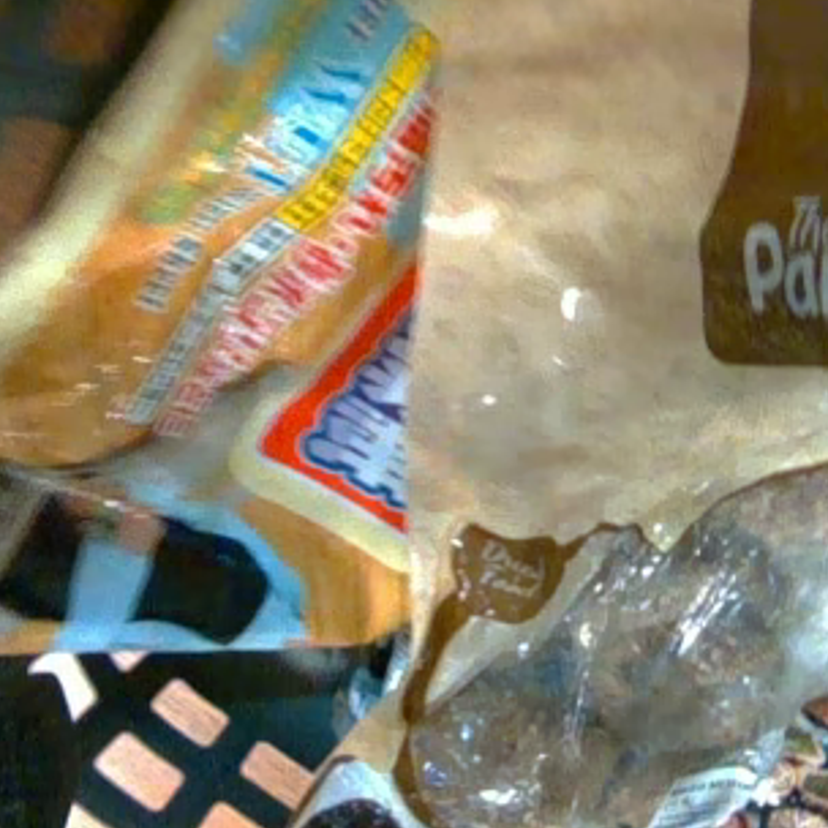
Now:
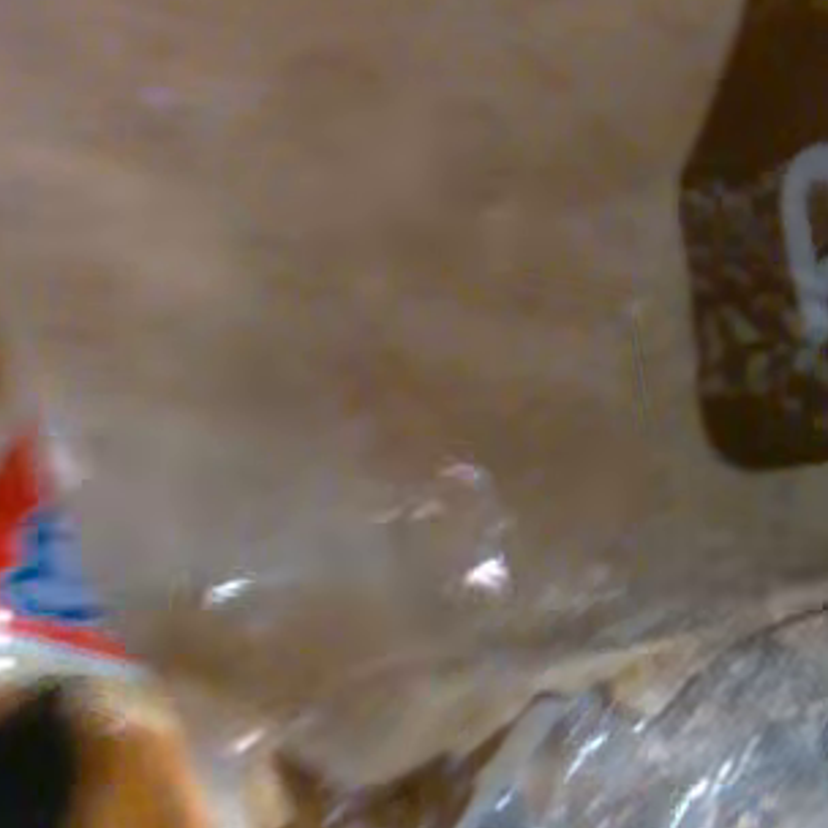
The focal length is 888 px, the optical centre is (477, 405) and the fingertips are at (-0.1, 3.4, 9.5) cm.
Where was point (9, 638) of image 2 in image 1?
[296, 475]
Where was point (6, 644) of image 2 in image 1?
[294, 478]
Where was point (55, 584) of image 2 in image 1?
[328, 443]
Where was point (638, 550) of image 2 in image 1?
[670, 397]
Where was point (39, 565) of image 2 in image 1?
[324, 430]
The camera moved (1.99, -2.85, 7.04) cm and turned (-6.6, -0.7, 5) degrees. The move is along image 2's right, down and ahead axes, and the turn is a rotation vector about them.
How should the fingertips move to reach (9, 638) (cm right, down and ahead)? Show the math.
In image 1: (296, 475)
Lens distortion: small
Without the rotation = (296, 475) rotated by (6.6, 0.7, -5) degrees = (310, 388)
Shift in x = 310 - 9 = 301 px
Pixels from centre = 310 - 477 = -167 px
Depth = (focal length * move right - pixels from centre * move ahead) / shift = (888 * 1.99 - (-167) * 7.04) / 301 = (1767.12 - (-1175.68)) / 301 = 2942.8 / 301 = 9.8 cm
Right of the camera = (x - centre x) * depth / focal length = (9 - 477) * 9.8 / 888 = -5.2 cm
Down from the camera = (y - centre y) * depth / focal length = (638 - 405) * 9.8 / 888 = 2.6 cm
From the fingertips = (right, down, depth) - fingertips = (-5.2, 2.6, 9.8) - (-0.1, 3.4, 9.5) = (-5.1, -0.8, 0.3) cm
Between the fingers? no
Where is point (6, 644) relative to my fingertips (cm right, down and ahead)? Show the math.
In image 1: (294, 478)
Lens distortion: small
Without the rotation = (294, 478) rotated by (6.6, 0.7, -5) degrees = (309, 391)
Shift in x = 309 - 6 = 303 px
Pixels from centre = 309 - 477 = -168 px
Depth = (focal length * move right - pixels from centre * move ahead) / shift = (888 * 1.99 - (-168) * 7.04) / 303 = (1767.12 - (-1182.72)) / 303 = 2949.84 / 303 = 9.7 cm
Right of the camera = (x - centre x) * depth / focal length = (6 - 477) * 9.7 / 888 = -5.1 cm
Down from the camera = (y - centre y) * depth / focal length = (644 - 405) * 9.7 / 888 = 2.6 cm
From the fingertips = (right, down, depth) - fingertips = (-5.1, 2.6, 9.7) - (-0.1, 3.4, 9.5) = (-5.0, -0.8, 0.2) cm
Between the fingers? no
